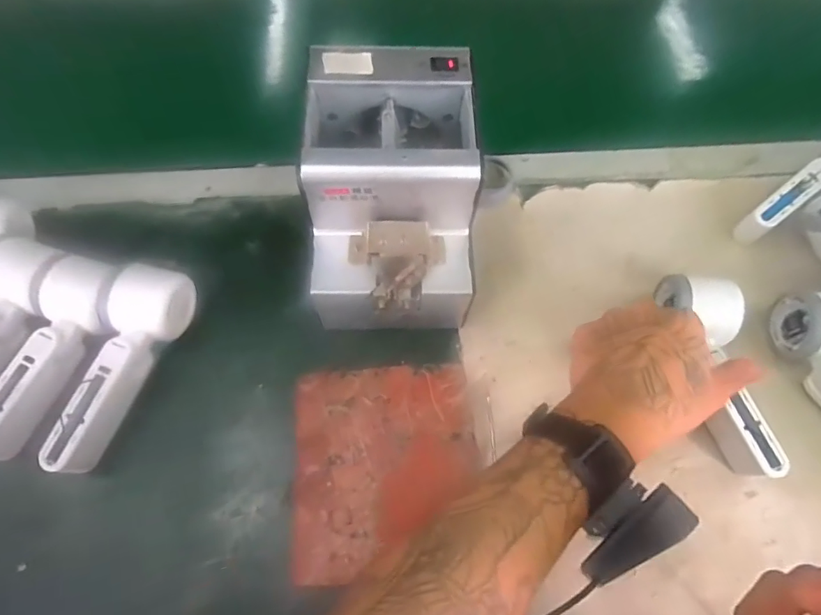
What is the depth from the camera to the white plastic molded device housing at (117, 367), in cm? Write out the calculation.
Edge pixels: (167, 269), (77, 472)
Real size across the view ≈ 17.3 cm
Size in pixels = √((167 - 77)² + (472 - 269)²) = 222 px
Focal length ≈ 500 px
Depth = focal length · real size / size in pixels = 500 · 17.3 / 222 = 39.0 cm
